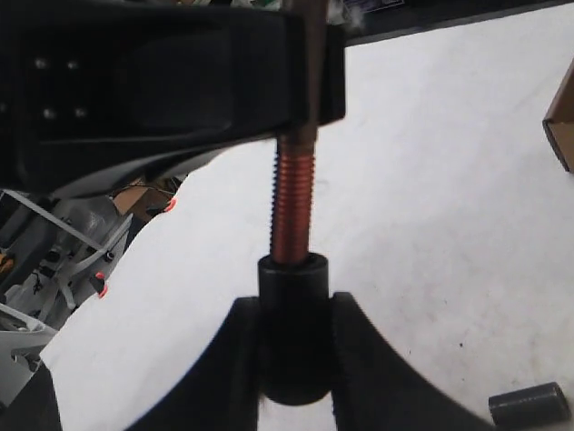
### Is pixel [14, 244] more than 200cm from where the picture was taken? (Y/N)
Y.

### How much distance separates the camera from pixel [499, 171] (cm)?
32.6cm.

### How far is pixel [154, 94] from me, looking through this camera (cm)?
9.9cm.

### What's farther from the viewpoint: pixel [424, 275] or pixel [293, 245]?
Pixel [424, 275].

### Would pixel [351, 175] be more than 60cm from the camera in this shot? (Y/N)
N.

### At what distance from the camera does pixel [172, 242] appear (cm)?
58.7cm.

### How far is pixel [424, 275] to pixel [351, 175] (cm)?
15.0cm.

